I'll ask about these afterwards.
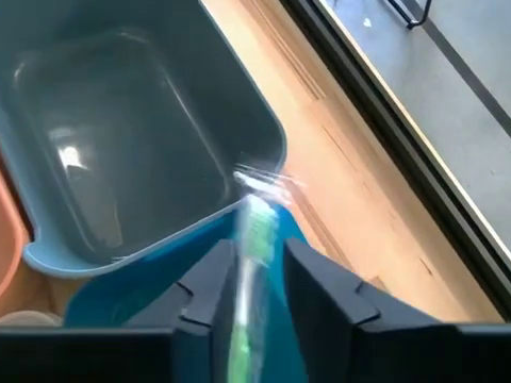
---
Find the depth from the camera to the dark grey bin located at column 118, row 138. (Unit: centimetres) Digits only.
25.3

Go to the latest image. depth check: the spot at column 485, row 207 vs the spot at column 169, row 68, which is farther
spot at column 485, row 207

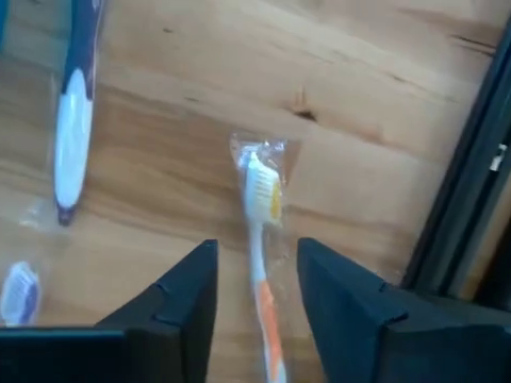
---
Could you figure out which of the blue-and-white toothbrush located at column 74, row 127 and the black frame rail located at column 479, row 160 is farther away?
black frame rail

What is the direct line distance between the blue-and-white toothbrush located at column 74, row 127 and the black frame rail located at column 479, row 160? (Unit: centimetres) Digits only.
21.1

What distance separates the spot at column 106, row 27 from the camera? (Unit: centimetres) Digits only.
15.3

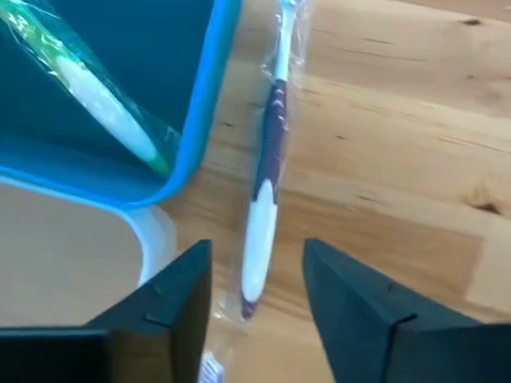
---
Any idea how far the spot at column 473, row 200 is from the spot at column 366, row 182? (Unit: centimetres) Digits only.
5.3

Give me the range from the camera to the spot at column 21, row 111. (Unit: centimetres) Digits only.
18.6

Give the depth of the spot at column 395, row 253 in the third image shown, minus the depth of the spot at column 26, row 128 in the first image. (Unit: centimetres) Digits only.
-5.4

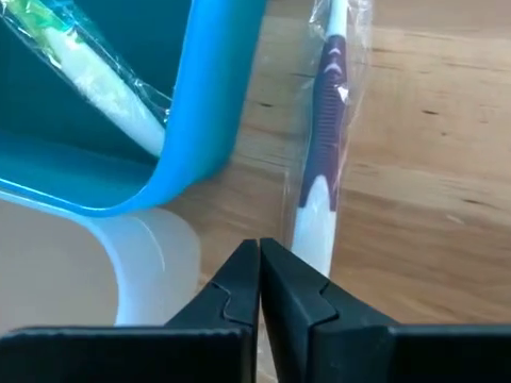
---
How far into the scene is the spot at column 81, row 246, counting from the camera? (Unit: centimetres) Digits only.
15.7

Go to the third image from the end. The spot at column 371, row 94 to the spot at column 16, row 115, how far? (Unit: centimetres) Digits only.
17.8

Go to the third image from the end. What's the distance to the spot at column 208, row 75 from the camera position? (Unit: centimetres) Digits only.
16.8

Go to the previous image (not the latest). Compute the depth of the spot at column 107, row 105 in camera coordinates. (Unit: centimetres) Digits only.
16.1

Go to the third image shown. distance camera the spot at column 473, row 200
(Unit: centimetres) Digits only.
18.0

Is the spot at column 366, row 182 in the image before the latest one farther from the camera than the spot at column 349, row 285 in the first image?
Yes.

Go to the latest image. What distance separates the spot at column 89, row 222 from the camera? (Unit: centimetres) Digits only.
8.0

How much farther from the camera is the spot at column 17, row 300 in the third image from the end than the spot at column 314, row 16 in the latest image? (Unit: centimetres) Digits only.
3.2

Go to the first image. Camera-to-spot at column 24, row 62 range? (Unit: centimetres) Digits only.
24.6

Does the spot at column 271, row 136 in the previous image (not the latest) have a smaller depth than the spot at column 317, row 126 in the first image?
Yes.

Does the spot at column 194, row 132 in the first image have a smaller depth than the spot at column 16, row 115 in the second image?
No.

